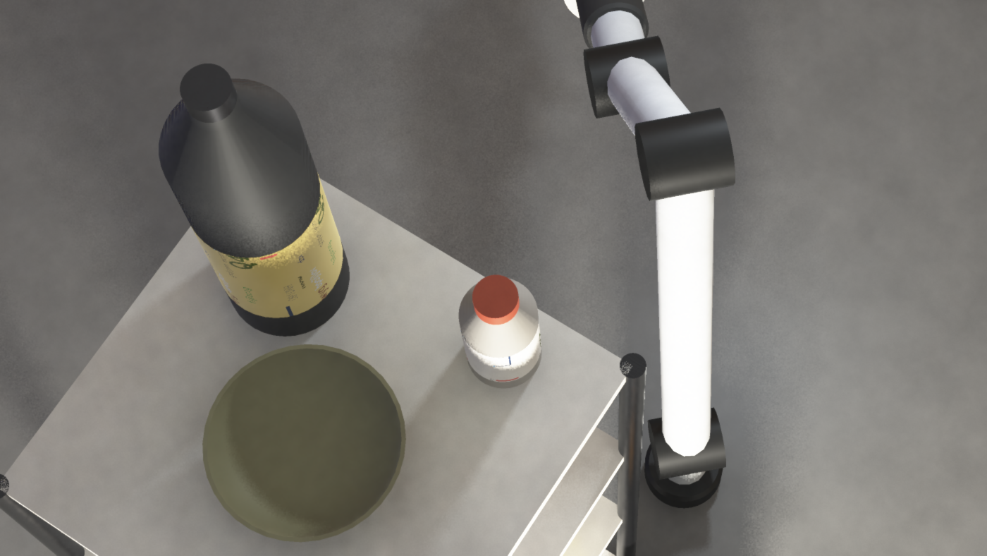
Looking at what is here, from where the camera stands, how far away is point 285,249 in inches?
49.68

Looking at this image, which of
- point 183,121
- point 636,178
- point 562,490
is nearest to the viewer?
point 183,121

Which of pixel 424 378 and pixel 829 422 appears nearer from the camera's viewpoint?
pixel 424 378

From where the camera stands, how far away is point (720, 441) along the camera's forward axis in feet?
6.203

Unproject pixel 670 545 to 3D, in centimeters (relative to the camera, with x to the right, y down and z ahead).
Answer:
(17.8, 26.8, 199.2)

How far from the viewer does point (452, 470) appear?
53.63 inches

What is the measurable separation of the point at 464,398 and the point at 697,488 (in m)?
0.647

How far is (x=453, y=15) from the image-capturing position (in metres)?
2.213

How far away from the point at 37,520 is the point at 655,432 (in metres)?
0.662

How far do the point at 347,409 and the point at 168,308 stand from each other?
6.06 inches

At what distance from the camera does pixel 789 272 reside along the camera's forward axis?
82.13 inches

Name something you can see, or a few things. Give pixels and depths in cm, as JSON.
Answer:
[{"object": "bottle", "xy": [254, 201], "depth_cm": 118.4}]

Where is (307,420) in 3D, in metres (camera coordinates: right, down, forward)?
(-0.129, 0.099, 1.376)

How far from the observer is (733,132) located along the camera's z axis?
7.039ft

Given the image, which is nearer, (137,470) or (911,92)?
(137,470)

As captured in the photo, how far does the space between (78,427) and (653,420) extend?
68.8 centimetres

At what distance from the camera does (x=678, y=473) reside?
1.905 metres

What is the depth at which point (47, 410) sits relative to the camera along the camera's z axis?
81.79 inches
